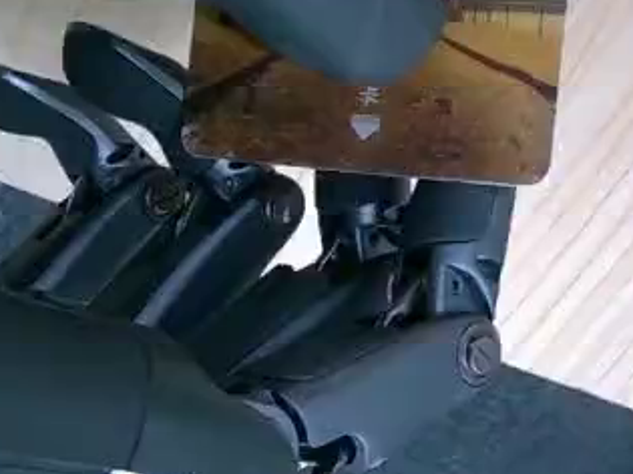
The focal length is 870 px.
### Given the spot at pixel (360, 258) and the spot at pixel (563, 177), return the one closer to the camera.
spot at pixel (360, 258)

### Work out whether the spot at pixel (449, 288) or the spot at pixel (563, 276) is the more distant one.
spot at pixel (563, 276)

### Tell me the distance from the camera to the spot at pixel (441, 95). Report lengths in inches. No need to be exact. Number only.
5

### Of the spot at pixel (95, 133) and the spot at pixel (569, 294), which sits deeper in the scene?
spot at pixel (569, 294)

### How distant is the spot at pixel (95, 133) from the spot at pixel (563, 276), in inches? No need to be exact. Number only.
5

